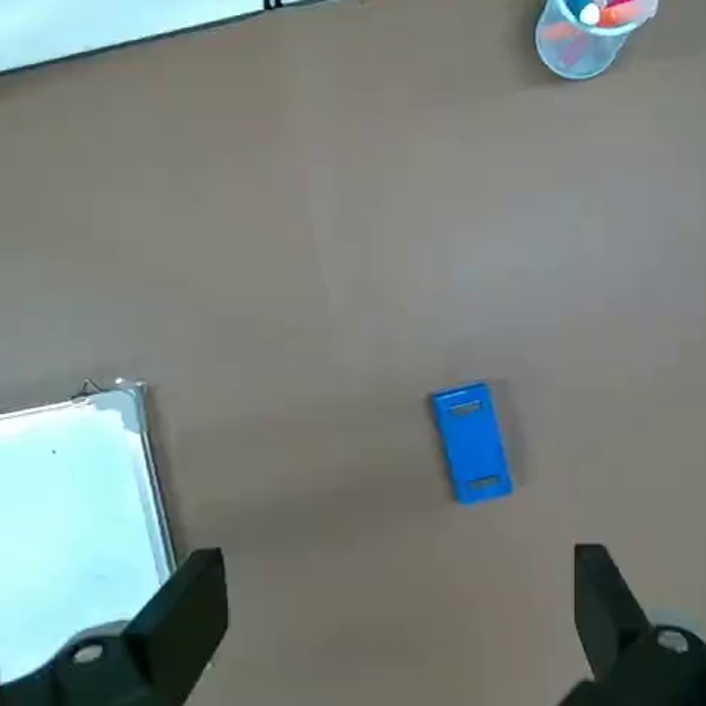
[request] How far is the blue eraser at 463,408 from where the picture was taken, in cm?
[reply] 55.3 cm
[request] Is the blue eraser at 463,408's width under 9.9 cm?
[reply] yes
